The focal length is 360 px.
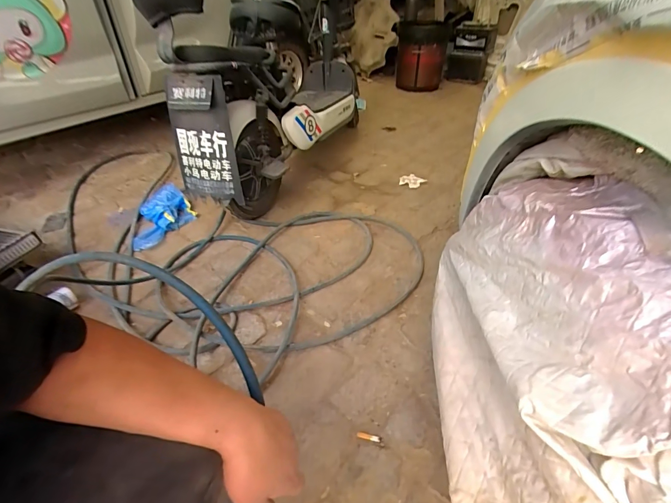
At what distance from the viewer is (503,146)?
0.579 metres

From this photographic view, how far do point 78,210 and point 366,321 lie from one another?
3.947 feet

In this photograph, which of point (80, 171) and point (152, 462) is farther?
point (80, 171)

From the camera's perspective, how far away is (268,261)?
3.963ft

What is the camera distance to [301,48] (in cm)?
223.1

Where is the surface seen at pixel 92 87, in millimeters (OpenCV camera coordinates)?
(-947, -641, 1399)

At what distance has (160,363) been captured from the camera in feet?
1.288

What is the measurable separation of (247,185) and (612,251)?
110.0 centimetres

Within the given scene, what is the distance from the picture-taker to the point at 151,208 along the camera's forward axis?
1318mm

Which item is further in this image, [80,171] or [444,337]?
[80,171]

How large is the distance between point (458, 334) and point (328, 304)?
19.25 inches

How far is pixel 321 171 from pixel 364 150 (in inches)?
9.78

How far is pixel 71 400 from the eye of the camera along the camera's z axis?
348mm

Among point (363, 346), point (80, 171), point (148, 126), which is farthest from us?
point (148, 126)

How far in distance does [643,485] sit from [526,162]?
42.1cm

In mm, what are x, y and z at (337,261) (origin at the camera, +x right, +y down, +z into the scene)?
(7, 36, 1216)

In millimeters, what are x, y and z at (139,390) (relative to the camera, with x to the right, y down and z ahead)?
(-199, 141, 363)

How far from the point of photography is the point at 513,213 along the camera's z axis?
512mm

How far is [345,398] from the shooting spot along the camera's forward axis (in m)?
0.835

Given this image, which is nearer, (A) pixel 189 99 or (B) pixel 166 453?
(B) pixel 166 453

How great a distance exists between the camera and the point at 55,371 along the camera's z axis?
346 mm

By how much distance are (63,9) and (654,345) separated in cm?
178.5

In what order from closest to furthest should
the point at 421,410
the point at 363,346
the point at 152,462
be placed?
the point at 152,462, the point at 421,410, the point at 363,346
